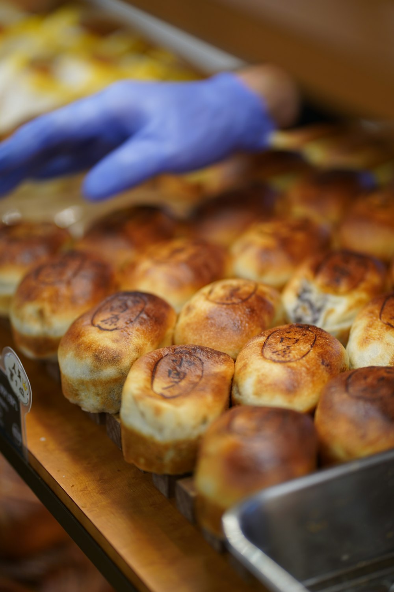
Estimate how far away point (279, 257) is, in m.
1.136
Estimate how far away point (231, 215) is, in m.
1.239
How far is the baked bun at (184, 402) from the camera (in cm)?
91.7
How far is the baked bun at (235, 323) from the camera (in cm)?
101.5
